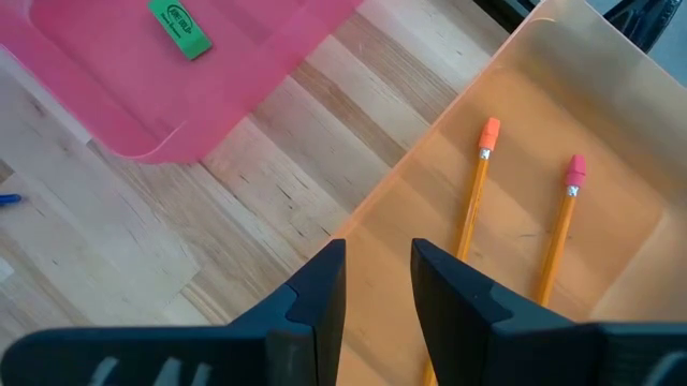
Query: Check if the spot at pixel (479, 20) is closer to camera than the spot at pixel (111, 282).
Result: No
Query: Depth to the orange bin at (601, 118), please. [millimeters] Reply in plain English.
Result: About 251 millimetres from the camera.
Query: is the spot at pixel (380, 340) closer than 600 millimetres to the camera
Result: Yes
